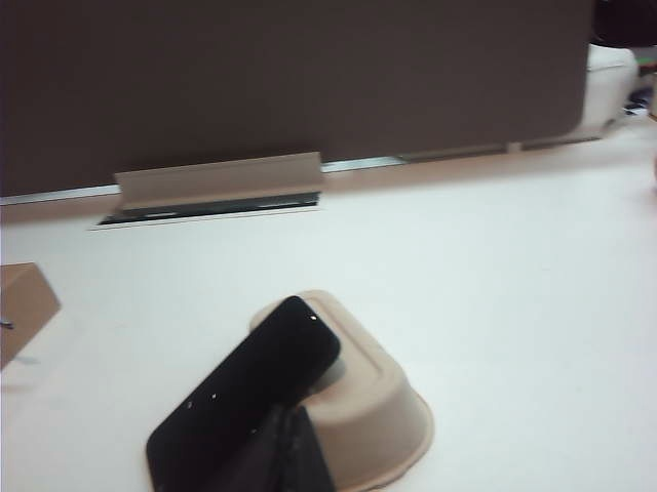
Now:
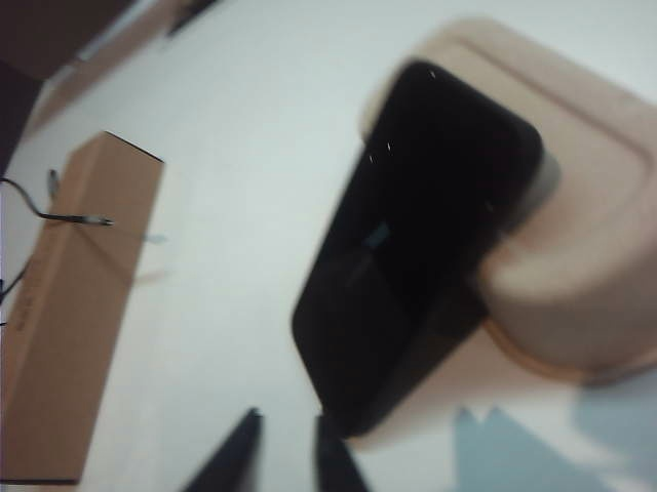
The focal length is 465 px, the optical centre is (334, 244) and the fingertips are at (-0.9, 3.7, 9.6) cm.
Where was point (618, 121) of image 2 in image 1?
[372, 354]
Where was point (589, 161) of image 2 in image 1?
[358, 367]
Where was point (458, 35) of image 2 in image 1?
[314, 296]
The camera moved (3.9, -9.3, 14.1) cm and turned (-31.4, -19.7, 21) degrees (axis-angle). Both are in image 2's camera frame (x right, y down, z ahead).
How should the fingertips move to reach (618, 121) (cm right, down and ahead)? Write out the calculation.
Same point in image 1: (372, 354)
Lens distortion: small
With the camera's turn undone = (372, 354) rotated by (31.4, 19.7, -21) degrees = (542, 35)
Parallax in y = 35 - 121 = -86 px
Pixels from centre = 35 - 244 = -209 px
Depth = (focal length × move down - pixels from centre × move ahead) / parallax = (465 × (-9.3) - (-209) × 14.1) / (-86) = (-4324.5 - (-2946.9)) / (-86) = -1377.6 / (-86) = 16.0 cm
Right of the camera = (x - centre x) × depth / focal length = (618 - 334) × 16.0 / 465 = 9.8 cm
Down from the camera = (y - centre y) × depth / focal length = (121 - 244) × 16.0 / 465 = -4.2 cm
From the fingertips = (right, down, depth) - fingertips = (9.8, -4.2, 16.0) - (-0.9, 3.7, 9.6) = (10.7, -7.9, 6.4) cm
Between the fingers? no
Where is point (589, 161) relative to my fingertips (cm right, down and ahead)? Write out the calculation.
Same point in image 1: (358, 367)
Lens distortion: small
With the camera's turn undone = (358, 367) rotated by (31.4, 19.7, -21) degrees = (529, 56)
Parallax in y = 56 - 161 = -105 px
Pixels from centre = 56 - 244 = -188 px
Depth = (focal length × move down - pixels from centre × move ahead) / parallax = (465 × (-9.3) - (-188) × 14.1) / (-105) = (-4324.5 - (-2650.8)) / (-105) = -1673.7 / (-105) = 15.9 cm
Right of the camera = (x - centre x) × depth / focal length = (589 - 334) × 15.9 / 465 = 8.7 cm
Down from the camera = (y - centre y) × depth / focal length = (161 - 244) × 15.9 / 465 = -2.8 cm
From the fingertips = (right, down, depth) - fingertips = (8.7, -2.8, 15.9) - (-0.9, 3.7, 9.6) = (9.6, -6.5, 6.3) cm
Between the fingers? no
